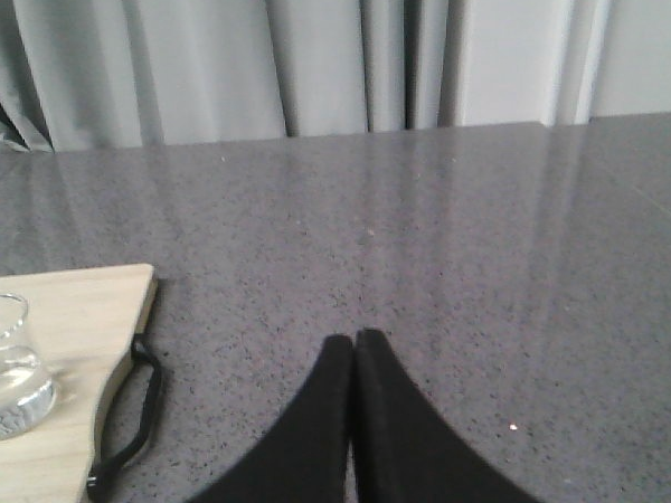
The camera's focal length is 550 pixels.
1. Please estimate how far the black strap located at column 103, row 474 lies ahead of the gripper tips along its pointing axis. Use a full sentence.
Moving straight along its axis, the tool tip reaches the level of the black strap located at column 103, row 474 after 4.3 in.
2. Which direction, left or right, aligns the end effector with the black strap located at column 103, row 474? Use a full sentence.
For alignment with the black strap located at column 103, row 474, the direction of travel is left.
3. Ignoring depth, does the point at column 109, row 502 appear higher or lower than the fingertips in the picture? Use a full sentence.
The point at column 109, row 502 is lower in the picture.
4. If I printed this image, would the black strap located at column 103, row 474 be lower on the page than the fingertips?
Yes.
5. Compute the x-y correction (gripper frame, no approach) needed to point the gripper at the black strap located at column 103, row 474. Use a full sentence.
It's 4.8 in to the left and 5.4 in down in the gripper's frame.
